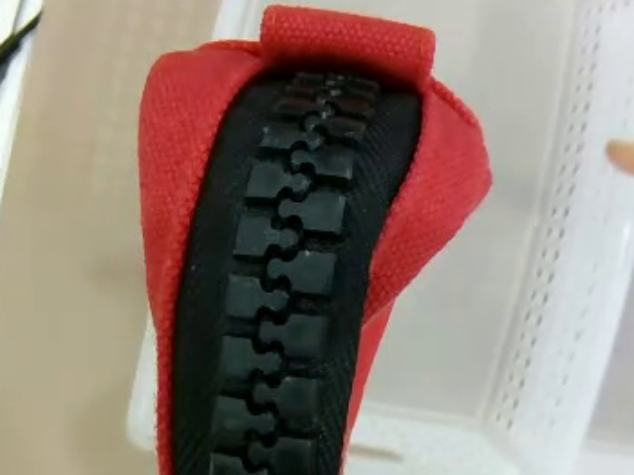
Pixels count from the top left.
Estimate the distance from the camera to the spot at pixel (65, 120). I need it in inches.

12.4

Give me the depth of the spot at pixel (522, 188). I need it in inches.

14.4

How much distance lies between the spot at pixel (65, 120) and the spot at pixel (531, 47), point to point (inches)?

10.3

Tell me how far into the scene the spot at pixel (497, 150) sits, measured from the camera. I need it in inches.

14.2

